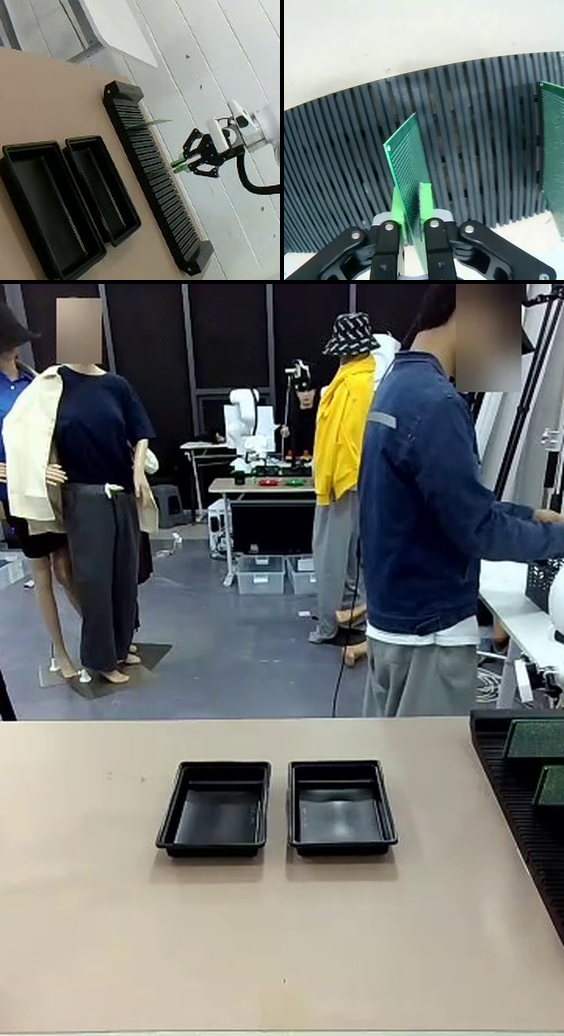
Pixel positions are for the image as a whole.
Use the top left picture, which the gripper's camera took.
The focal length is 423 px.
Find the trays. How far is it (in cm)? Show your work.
Pixel: (50, 209)
Endpoints: (22, 144), (81, 274)
Apparent size = sqrt((81 - 22)**2 + (274 - 144)**2) = 143 px
True size ~ 19.2 cm
Depth = focal length * true size / apparent size = 423 * 19.2 / 143 = 56.8 cm
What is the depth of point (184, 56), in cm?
210.0
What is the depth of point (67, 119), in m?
0.753
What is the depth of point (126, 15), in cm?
154.4
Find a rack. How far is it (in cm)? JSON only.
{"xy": [153, 174], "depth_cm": 98.9}
